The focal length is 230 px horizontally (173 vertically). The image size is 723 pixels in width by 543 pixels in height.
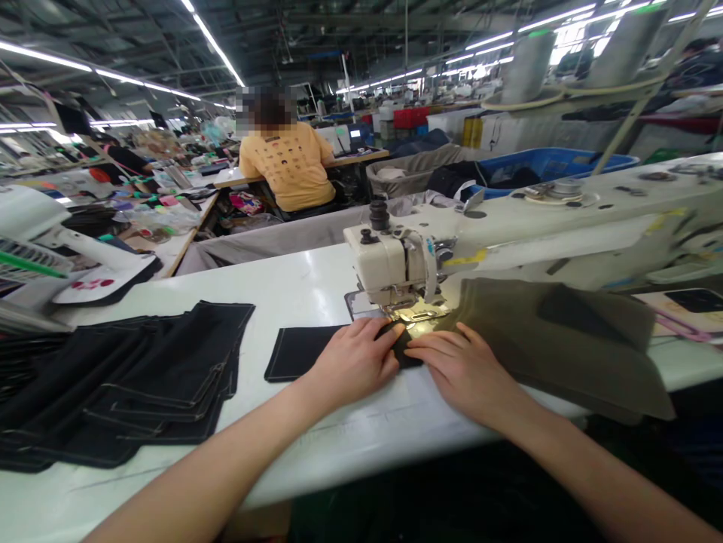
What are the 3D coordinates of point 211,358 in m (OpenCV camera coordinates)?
(-0.225, 0.173, 0.350)

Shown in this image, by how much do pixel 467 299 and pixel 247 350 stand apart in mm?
373

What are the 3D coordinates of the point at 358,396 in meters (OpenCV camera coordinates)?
(-0.004, 0.183, 0.261)

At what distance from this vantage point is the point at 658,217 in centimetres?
24.9

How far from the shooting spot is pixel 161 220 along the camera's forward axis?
0.906m

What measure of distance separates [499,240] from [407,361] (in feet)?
0.764

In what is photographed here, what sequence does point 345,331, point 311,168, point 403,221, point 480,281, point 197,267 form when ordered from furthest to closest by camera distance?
point 311,168 > point 197,267 > point 480,281 > point 345,331 > point 403,221

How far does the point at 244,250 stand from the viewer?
927 mm

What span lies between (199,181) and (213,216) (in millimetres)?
888

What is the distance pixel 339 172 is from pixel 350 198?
268 mm

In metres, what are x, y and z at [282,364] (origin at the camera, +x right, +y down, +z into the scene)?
(-0.123, 0.191, 0.363)

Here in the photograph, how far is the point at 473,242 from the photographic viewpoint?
0.226 metres

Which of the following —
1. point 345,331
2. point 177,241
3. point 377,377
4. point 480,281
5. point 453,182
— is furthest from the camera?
point 453,182

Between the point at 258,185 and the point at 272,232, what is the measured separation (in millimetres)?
1231

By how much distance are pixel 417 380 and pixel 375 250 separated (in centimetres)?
23.2

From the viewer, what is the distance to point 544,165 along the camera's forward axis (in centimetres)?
127.4

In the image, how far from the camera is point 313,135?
1248 millimetres

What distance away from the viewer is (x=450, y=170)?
1.083 metres

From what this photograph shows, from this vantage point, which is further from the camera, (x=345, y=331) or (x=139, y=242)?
(x=139, y=242)

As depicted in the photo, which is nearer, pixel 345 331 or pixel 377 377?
pixel 377 377

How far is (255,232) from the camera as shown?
35.14 inches

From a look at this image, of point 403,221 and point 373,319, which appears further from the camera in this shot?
point 373,319

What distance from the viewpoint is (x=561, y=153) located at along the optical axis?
3.892 ft
